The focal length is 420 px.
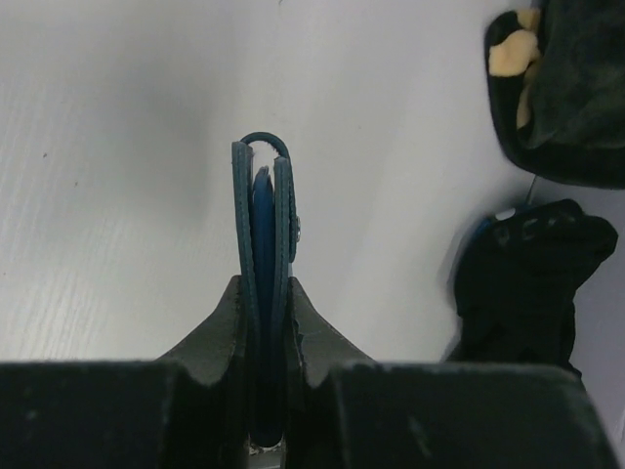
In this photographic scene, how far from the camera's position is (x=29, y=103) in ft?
0.630

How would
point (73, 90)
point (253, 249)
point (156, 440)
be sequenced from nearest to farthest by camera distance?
point (156, 440)
point (253, 249)
point (73, 90)

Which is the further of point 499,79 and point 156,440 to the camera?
point 499,79

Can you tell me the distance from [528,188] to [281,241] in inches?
17.99

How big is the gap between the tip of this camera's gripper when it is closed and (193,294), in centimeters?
14.3

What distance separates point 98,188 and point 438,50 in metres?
0.284

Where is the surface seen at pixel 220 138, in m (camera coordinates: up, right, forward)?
(0.060, -0.058, 0.257)

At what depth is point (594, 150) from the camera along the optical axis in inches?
16.46

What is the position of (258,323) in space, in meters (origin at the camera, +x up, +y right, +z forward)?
(-0.022, -0.013, 0.102)

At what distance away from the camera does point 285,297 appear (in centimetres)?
11.6

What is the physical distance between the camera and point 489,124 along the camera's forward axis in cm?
42.0

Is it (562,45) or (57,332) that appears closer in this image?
(57,332)

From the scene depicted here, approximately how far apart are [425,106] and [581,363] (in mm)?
371

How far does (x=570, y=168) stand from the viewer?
1.413 feet

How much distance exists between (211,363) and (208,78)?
21.0 centimetres

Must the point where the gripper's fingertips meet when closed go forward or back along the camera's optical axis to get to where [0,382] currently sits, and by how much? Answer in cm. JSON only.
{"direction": "back", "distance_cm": 11.8}

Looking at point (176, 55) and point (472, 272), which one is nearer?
point (176, 55)

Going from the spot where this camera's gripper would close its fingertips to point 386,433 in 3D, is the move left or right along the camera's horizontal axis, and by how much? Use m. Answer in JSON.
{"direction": "right", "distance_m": 0.022}

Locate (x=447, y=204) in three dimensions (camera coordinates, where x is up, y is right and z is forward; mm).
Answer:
(28, 127, 415)

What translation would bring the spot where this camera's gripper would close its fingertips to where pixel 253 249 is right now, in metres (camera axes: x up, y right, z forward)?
(0.013, 0.000, -0.032)

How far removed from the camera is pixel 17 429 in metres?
0.029

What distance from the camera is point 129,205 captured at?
234mm

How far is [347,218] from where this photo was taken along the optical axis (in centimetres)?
34.0

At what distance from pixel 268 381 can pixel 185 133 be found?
17.9 centimetres

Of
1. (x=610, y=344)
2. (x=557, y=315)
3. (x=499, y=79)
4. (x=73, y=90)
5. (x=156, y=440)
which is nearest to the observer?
(x=156, y=440)

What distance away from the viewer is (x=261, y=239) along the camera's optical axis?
0.380 feet

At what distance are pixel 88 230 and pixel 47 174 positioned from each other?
36 millimetres
